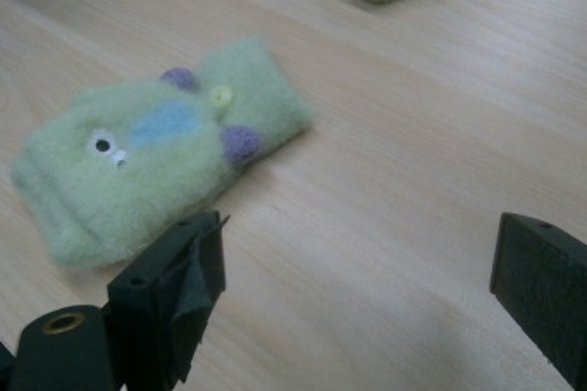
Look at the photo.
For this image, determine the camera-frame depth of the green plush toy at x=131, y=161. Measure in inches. 5 in
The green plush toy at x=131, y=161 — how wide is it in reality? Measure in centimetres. 6 cm
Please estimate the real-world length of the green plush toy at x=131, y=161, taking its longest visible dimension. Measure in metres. 0.11 m
